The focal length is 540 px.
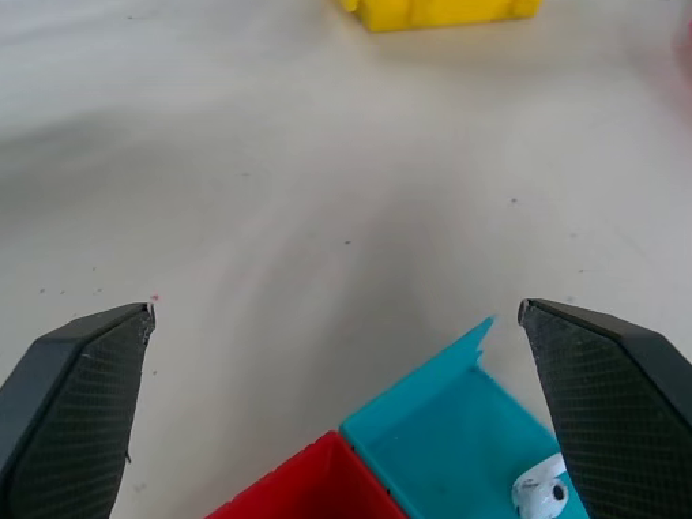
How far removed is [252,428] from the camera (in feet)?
0.617

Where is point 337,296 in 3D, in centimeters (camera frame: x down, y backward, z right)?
(1.6, -23.3, -0.4)

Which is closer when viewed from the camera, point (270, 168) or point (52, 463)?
point (52, 463)

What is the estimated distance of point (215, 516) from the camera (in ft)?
0.448

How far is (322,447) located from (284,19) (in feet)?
1.129

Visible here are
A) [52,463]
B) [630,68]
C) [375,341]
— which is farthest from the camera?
[630,68]

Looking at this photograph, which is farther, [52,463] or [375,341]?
[375,341]

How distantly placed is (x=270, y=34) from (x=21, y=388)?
1.212ft

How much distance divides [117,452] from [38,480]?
0.023 metres

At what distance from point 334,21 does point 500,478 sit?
345mm

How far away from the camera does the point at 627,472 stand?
0.238 ft

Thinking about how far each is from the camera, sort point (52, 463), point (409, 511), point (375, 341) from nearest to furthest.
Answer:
point (52, 463), point (409, 511), point (375, 341)

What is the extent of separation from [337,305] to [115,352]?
152mm

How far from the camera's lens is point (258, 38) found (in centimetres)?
38.1

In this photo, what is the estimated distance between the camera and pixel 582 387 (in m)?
0.085

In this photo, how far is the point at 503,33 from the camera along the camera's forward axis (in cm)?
41.5

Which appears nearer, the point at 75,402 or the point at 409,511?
the point at 75,402

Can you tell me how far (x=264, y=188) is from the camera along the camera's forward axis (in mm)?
276

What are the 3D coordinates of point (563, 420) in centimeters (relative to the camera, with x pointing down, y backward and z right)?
(2.7, -9.1, 3.7)

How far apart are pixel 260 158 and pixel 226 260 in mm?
75

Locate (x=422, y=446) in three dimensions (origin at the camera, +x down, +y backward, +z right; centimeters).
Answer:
(6.6, -18.6, 2.7)

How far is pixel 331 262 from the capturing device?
0.247 m

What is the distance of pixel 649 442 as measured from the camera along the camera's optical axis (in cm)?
6.9
